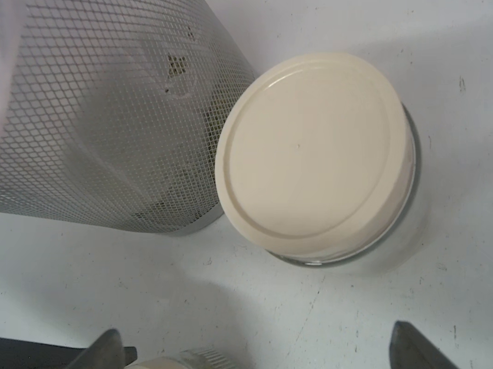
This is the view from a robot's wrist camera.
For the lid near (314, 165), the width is 3.0 in.
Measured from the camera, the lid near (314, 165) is 4.8 in away.
